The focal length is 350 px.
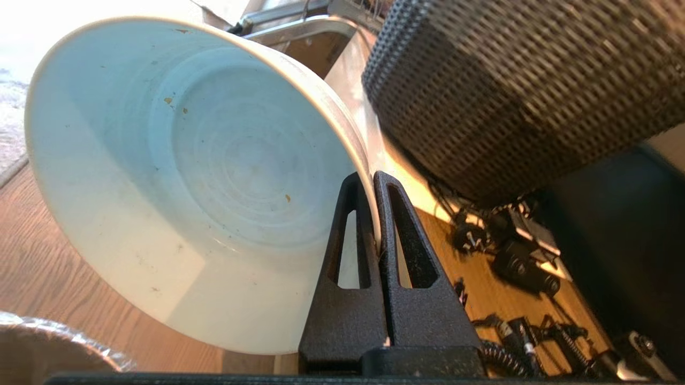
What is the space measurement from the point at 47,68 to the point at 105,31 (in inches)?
0.84

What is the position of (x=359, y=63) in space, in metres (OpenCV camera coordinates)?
(0.029, -0.259, 0.679)

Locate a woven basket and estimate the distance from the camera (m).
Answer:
(524,80), 0.363 m

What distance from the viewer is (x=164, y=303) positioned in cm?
15.3

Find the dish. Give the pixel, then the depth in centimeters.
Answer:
(214, 176), 16.7 centimeters

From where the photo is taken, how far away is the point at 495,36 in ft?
1.183

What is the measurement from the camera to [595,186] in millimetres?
685

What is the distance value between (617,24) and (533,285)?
291 millimetres

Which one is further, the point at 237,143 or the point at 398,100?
the point at 398,100

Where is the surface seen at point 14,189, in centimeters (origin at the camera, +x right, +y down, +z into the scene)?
(-50.3, -0.9, 51.8)

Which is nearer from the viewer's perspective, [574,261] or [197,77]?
[197,77]

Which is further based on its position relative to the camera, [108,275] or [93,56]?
[108,275]

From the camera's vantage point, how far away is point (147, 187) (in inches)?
6.25

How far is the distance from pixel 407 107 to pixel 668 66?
0.835 feet

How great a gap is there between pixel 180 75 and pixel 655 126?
1.547 ft

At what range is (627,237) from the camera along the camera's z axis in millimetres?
598

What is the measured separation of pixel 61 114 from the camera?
11.7cm

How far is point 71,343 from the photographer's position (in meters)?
0.247

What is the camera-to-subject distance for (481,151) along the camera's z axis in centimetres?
41.8
